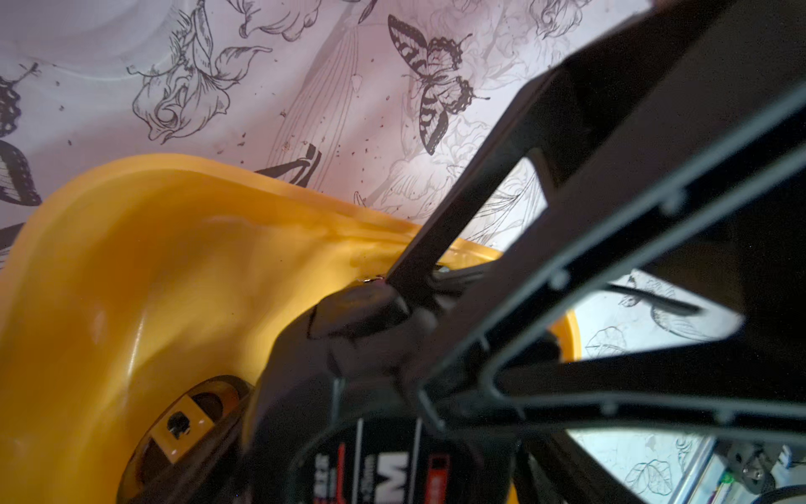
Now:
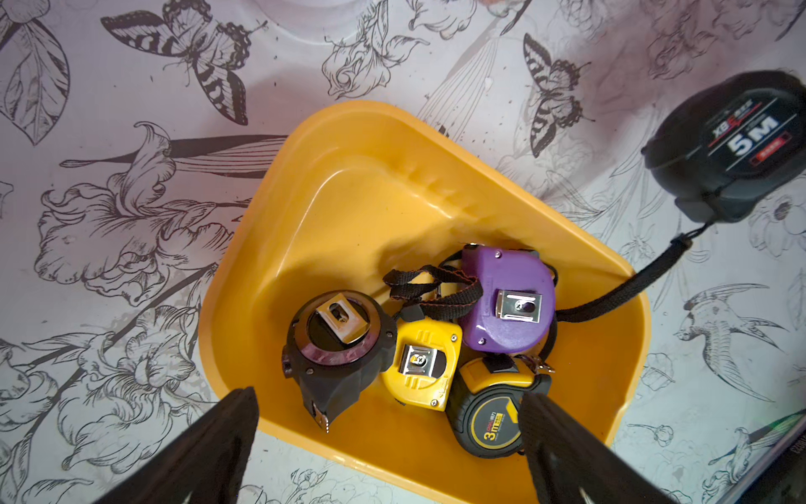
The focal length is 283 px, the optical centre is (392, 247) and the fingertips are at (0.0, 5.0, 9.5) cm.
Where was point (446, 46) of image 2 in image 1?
[294, 49]
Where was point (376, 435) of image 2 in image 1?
out of view
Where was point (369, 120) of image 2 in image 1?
[159, 177]
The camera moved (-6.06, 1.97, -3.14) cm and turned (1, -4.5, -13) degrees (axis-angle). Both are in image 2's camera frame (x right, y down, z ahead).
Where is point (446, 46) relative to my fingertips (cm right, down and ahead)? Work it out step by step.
In image 1: (294, 49)
Lens distortion: small
Corrected for the turn = (294, 49) rotated by (-1, 4.5, 13) degrees = (364, 46)
Shift in x = 364 - 446 = -82 px
Pixels from centre = 364 - 392 = -28 px
Depth = (focal length * move right - pixels from centre * move ahead) / shift = (283 * (-6.06) - (-28) * (-3.14)) / (-82) = (-1714.98 - 87.92) / (-82) = -1802.9 / (-82) = 22.0 cm
Right of the camera: about 4.2 cm
Down from the camera: about -14.6 cm
From the fingertips = (right, down, depth) - fingertips = (4.2, -14.6, 22.0) - (0.0, 5.0, 9.5) = (4.2, -19.6, 12.5) cm
Between the fingers? no
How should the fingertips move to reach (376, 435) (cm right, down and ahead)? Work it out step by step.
In image 1: out of view, so can't triangulate
Depth: about 17.0 cm
Right of the camera: about -1.0 cm
Down from the camera: about 10.6 cm
From the fingertips = (right, down, depth) - fingertips = (-1.0, 10.6, 17.0) - (0.0, 5.0, 9.5) = (-1.0, 5.6, 7.5) cm
Between the fingers? no
